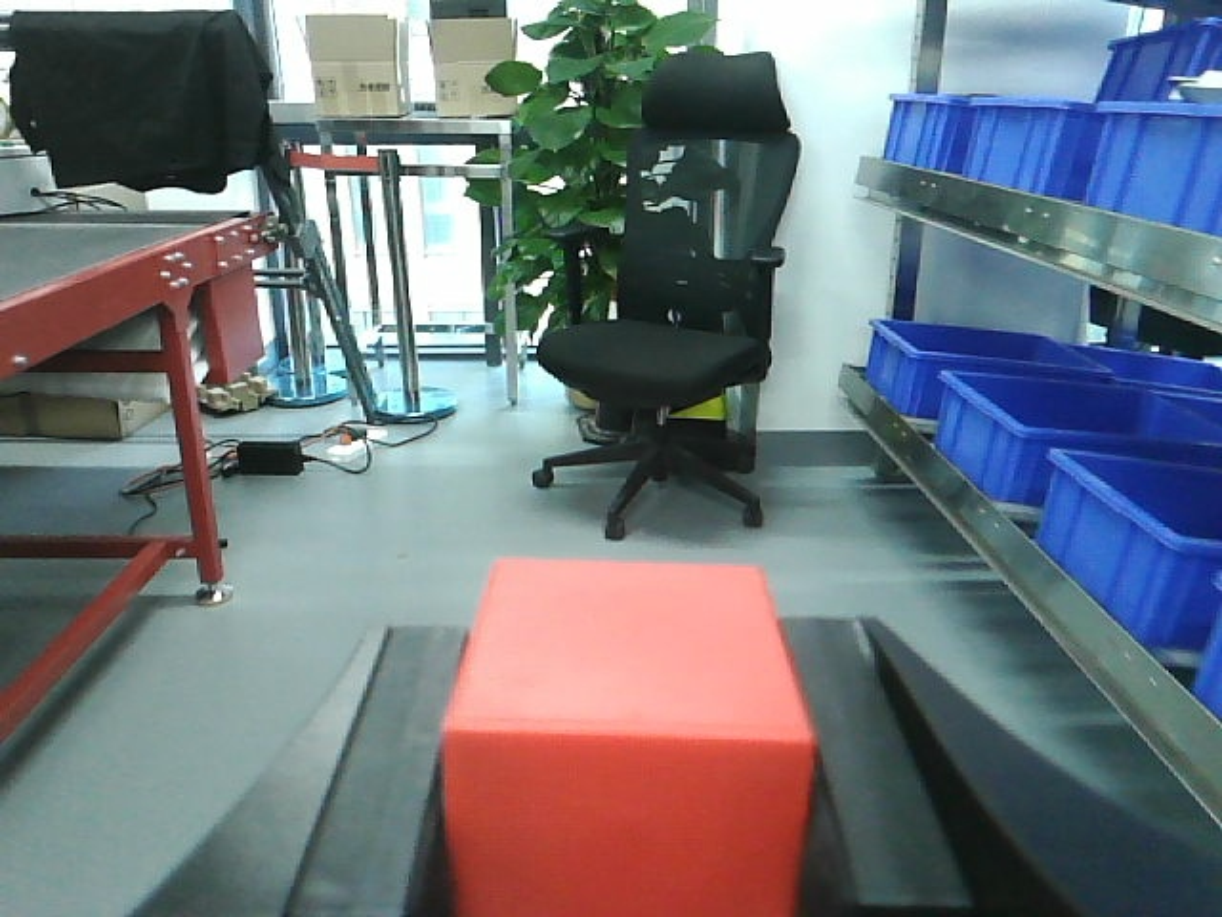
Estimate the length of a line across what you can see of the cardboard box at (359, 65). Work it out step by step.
True size ≈ 28.4 cm
Edges: (311, 67), (404, 64)
Apparent size = √((404 - 311)² + (67 - 64)²) = 93 px
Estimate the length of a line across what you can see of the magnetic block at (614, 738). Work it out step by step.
True size ≈ 3.2 cm
Edges: (443, 738), (814, 738)
Apparent size = 814 - 443 = 371 px
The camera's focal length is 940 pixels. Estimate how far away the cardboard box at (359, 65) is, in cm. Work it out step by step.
Distance = focal length · true size / apparent size = 940 · 28.4 / 93 = 287.1 cm
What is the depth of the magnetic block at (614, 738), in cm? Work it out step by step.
Distance = focal length · true size / apparent size = 940 · 3.2 / 371 = 8.1 cm
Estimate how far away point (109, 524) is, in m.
2.404
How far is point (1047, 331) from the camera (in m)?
2.597
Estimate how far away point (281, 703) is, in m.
1.715
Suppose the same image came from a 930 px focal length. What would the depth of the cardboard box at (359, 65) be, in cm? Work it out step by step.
Distance = focal length · true size / apparent size = 930 · 28.4 / 93 = 284.0 cm
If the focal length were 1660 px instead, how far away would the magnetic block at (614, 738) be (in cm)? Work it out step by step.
Distance = focal length · true size / apparent size = 1660 · 3.2 / 371 = 14.3 cm
